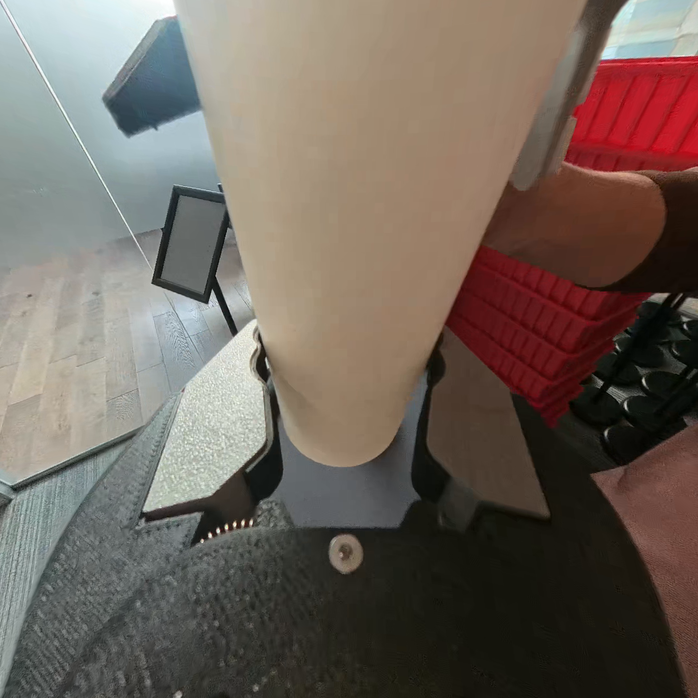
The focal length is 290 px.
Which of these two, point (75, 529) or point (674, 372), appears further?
point (674, 372)

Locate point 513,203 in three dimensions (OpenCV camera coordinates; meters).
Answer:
(0.114, -0.101, 0.203)

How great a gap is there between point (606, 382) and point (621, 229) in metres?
1.583

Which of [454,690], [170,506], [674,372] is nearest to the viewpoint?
[454,690]

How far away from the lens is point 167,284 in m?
0.908

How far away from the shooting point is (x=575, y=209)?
0.214m

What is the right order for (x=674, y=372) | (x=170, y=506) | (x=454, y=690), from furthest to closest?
(x=674, y=372) > (x=170, y=506) > (x=454, y=690)

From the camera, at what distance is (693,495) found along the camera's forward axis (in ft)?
0.697

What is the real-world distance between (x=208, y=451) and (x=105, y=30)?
1.325m

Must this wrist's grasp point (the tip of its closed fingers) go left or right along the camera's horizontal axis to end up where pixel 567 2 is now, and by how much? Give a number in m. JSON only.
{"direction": "right", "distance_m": 0.033}

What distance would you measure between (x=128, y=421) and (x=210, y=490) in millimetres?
1952

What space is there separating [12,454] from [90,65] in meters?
1.772

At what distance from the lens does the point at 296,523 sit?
0.923 feet

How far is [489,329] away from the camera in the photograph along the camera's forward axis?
820mm

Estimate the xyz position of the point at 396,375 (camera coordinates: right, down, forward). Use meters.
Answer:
(0.017, 0.010, 0.106)

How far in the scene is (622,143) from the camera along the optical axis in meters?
0.455

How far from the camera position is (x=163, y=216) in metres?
1.099

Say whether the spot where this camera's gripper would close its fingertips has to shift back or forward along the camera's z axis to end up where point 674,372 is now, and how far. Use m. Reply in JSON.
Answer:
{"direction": "forward", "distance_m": 1.496}

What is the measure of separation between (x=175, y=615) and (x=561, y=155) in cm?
14.0

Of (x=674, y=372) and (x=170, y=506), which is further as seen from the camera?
(x=674, y=372)

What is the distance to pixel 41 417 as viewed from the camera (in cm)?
164.1

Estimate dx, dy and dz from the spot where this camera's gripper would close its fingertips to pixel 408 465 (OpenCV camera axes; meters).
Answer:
(0.064, 0.140, 0.163)

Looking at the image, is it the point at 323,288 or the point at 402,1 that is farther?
the point at 323,288

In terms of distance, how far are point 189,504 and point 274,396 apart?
0.180 metres

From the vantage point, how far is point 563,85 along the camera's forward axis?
75 millimetres

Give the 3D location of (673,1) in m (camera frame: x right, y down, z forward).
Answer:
(1.500, -1.607, 1.355)

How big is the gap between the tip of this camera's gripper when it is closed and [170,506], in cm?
11.0
